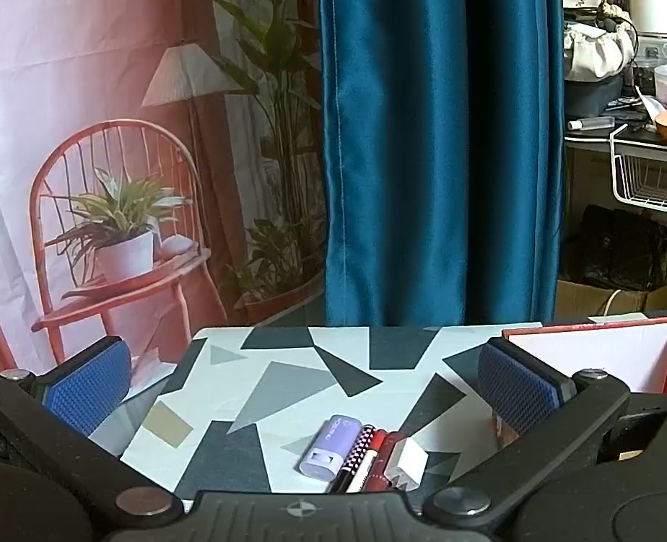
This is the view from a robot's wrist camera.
Q1. Say which is nearer to the lens: pixel x=298, y=535 or pixel x=660, y=306.
A1. Pixel x=298, y=535.

Q2. How far from the camera would you say pixel x=50, y=205 is? (Unit: cm)
A2. Roughly 87.7 cm.

Q3. pixel x=642, y=55 vs pixel x=141, y=328, which is further away
A3. Pixel x=141, y=328.

Q4. Pixel x=146, y=170 or pixel x=399, y=319, farther from camera?
A4. Pixel x=146, y=170.

Q5. how far is it pixel x=642, y=55 to pixel x=298, y=535
(Unit: cm)
A5. Roughly 114.0 cm.

